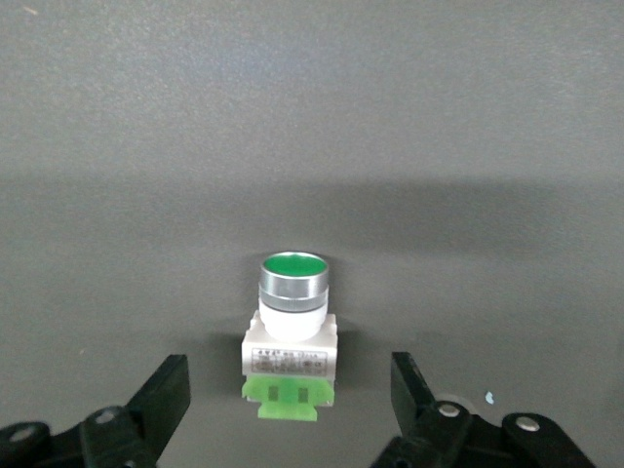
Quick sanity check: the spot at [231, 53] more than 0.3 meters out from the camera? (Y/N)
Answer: N
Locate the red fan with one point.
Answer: Can't see any red fan
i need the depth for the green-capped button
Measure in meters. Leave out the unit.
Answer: 0.149
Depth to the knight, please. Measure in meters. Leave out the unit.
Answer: No knight visible
